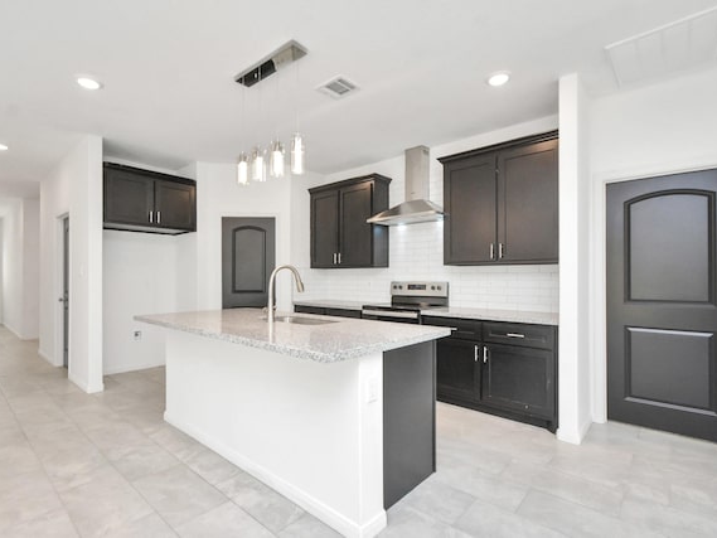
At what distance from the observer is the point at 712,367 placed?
290 centimetres

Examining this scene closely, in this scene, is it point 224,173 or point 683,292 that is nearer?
point 683,292

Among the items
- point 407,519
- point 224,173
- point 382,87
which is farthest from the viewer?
point 224,173

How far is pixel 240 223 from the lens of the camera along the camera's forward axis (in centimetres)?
524

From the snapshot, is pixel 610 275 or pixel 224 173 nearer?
pixel 610 275

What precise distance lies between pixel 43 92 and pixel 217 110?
1.30 m

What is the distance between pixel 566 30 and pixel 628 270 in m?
1.90

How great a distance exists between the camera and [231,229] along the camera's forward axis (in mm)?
5211

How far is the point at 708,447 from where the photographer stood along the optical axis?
2837 millimetres

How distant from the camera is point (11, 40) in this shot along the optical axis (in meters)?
2.38

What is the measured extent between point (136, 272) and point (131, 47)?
3.42 meters

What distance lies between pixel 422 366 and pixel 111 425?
8.71 feet

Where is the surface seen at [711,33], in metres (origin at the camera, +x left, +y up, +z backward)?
(-2.12, 1.42, -2.43)

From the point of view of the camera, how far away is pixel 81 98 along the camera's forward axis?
10.5 feet

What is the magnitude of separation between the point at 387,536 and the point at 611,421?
2.40 meters

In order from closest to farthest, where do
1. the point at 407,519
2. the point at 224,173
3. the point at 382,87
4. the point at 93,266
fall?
the point at 407,519 < the point at 382,87 < the point at 93,266 < the point at 224,173

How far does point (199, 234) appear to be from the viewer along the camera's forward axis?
5074mm

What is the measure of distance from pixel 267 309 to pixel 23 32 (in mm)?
2251

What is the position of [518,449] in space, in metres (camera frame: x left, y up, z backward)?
(-1.13, -1.27, -2.83)

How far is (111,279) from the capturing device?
4.96m

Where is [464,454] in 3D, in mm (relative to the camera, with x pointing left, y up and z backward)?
(-725, -1274, -2741)

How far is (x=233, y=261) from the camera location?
205 inches

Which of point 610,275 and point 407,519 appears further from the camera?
point 610,275
